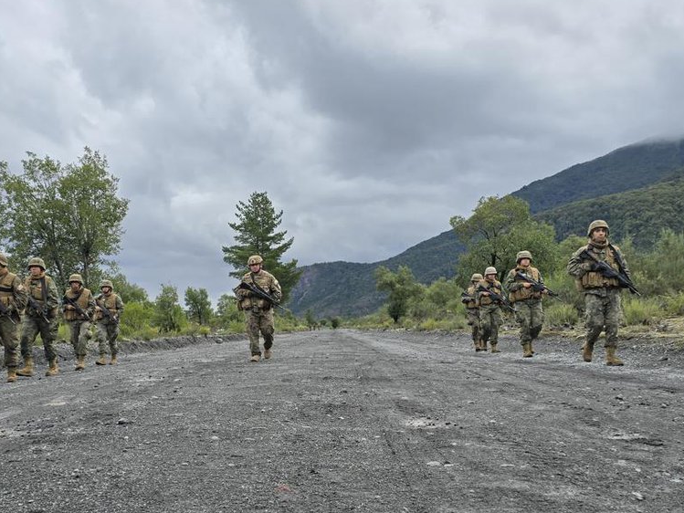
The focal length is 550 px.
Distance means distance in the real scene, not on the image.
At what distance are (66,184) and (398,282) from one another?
4686cm

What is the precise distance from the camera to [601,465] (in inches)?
121

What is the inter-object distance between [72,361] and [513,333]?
16.5 m

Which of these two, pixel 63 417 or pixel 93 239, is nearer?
pixel 63 417

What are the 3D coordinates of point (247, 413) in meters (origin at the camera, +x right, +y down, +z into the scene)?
(-0.82, 1.35, 4.52)

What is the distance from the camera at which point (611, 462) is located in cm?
313

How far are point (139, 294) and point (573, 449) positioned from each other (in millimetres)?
48447

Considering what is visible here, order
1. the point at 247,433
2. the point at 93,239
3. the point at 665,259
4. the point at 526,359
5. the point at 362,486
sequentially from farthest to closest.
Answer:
the point at 93,239 → the point at 665,259 → the point at 526,359 → the point at 247,433 → the point at 362,486

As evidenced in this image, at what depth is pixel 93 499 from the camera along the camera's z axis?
2321 millimetres

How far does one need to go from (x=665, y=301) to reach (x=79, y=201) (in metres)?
28.7

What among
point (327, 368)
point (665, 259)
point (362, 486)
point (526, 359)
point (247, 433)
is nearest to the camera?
point (362, 486)

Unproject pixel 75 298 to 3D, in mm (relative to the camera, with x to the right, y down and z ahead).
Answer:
(-6782, 1088, 13145)

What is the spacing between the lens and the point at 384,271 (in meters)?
71.6

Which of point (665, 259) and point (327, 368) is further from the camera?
point (665, 259)

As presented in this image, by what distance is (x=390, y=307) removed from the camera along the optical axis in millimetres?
70329

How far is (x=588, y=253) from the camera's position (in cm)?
1102

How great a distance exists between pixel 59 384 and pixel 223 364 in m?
3.29

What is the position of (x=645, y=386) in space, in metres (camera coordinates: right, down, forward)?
(3.40, 1.50, 6.51)

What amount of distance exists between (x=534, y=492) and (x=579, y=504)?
0.20 m

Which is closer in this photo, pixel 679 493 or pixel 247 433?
pixel 679 493

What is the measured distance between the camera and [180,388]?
20.5ft

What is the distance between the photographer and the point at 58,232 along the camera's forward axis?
30527mm

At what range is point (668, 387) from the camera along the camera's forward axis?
640cm
